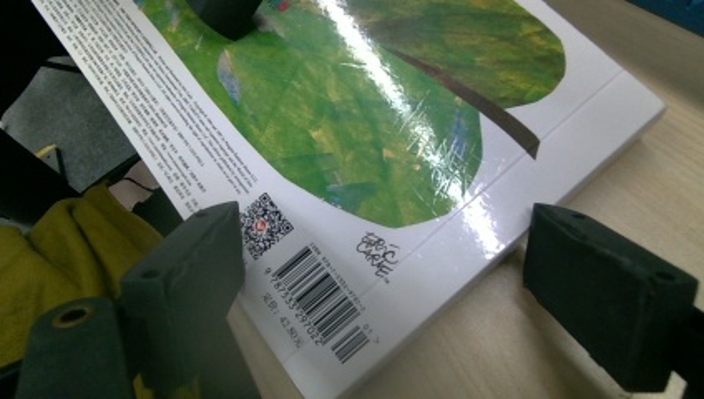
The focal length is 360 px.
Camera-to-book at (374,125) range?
100 mm
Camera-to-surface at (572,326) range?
75 mm
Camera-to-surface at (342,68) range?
105 mm
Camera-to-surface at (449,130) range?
97 mm
